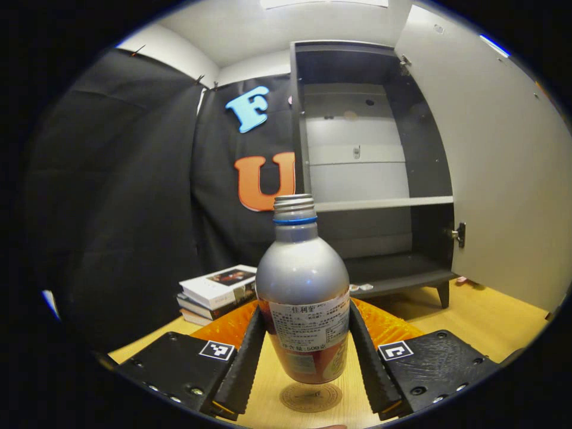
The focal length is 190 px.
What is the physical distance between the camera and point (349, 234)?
1.900 feet

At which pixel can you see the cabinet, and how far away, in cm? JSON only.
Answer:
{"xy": [370, 173], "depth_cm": 57.6}

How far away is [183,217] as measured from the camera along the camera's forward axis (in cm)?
83.2

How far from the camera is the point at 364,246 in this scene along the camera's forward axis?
57.2 centimetres

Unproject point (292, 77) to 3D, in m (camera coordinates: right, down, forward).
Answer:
(0.001, -0.367, 0.339)

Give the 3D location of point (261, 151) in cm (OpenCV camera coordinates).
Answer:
(-12.4, -33.9, 85.3)

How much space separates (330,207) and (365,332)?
270 millimetres

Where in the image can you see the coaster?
(310, 397)

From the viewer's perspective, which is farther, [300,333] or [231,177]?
[231,177]

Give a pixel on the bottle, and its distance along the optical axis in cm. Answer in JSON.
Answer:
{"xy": [303, 298], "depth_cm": 9.2}

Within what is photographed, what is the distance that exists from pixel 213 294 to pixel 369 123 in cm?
78.7

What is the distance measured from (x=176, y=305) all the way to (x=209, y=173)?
2.430 ft

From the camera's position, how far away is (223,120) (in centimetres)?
91.0

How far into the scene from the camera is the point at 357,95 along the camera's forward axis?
1.942ft

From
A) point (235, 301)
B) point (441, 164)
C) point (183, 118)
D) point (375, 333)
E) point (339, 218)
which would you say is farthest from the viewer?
point (183, 118)

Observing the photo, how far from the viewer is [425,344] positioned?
0.169ft

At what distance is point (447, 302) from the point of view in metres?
0.30

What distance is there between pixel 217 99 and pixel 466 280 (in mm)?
1609

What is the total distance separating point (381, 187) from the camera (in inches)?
22.45

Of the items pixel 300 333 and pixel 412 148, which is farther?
pixel 412 148
